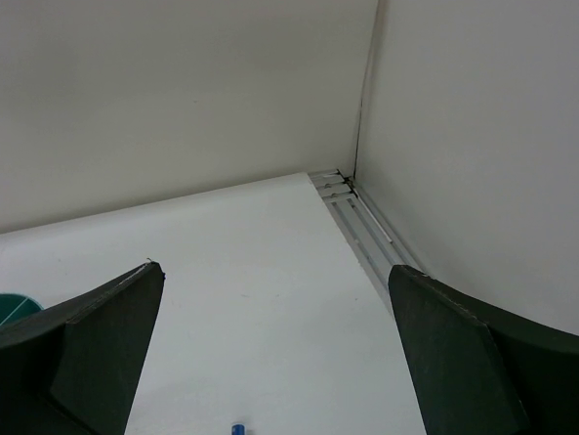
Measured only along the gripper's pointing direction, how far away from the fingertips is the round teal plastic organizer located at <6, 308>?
approx. 124 mm

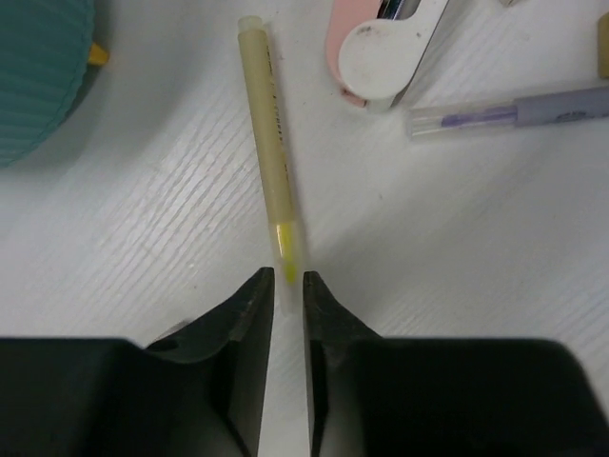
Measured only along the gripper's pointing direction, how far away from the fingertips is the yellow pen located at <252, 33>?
approx. 68 mm

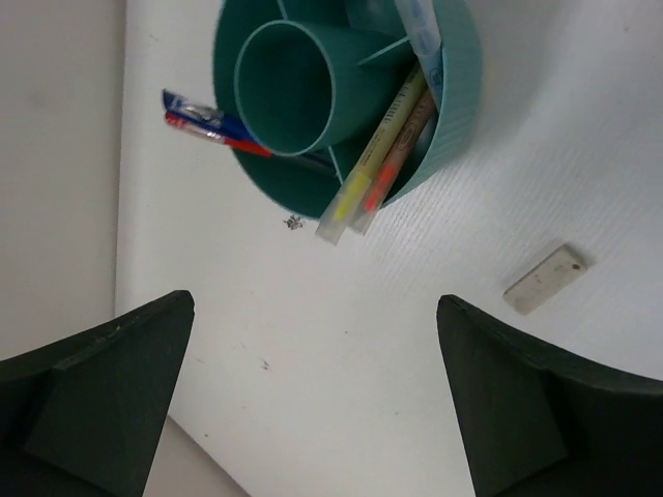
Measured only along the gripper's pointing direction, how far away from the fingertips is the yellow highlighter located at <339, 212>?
approx. 66 mm

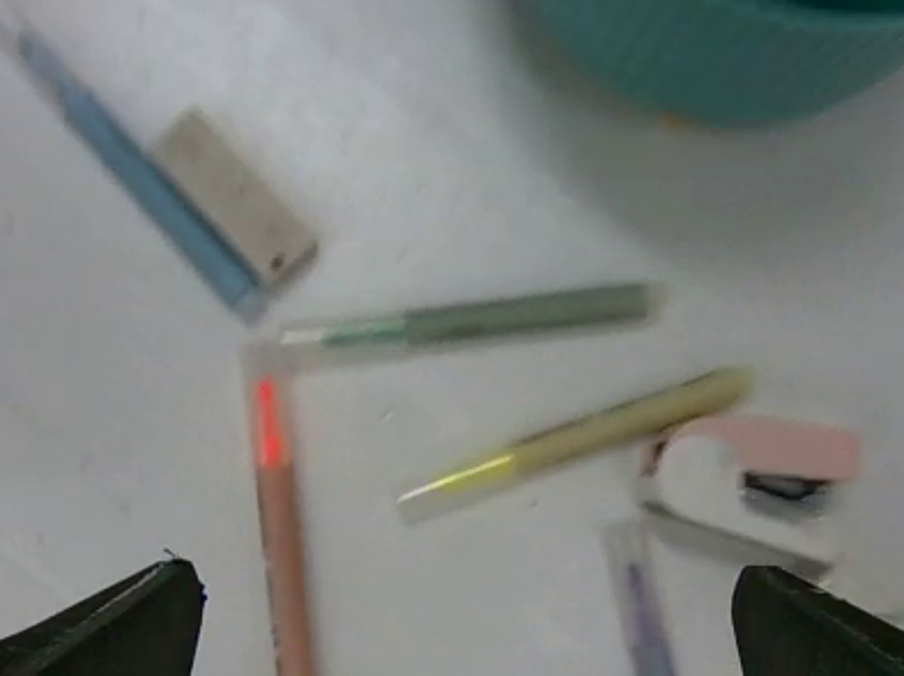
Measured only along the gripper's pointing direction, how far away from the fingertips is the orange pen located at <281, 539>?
approx. 82 mm

